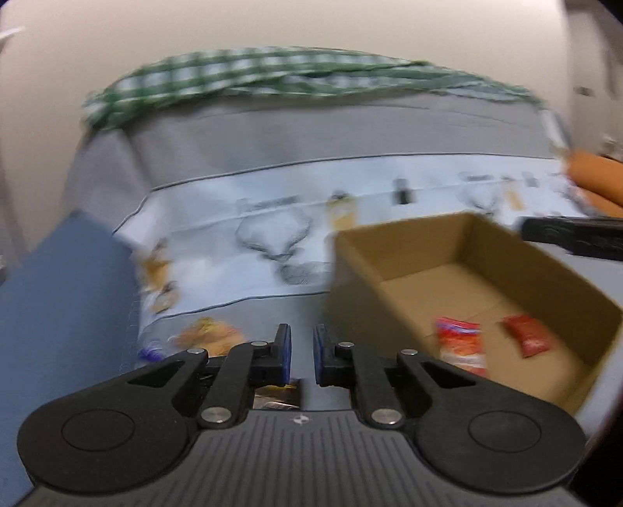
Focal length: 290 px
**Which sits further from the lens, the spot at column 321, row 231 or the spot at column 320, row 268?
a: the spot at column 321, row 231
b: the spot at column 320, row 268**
a: the spot at column 321, row 231

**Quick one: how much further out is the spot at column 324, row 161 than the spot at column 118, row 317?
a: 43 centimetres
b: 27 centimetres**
b: 27 centimetres

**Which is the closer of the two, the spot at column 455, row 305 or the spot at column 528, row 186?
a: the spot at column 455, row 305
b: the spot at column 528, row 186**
a: the spot at column 455, row 305

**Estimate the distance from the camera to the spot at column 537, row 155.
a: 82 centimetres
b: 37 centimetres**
a: 82 centimetres

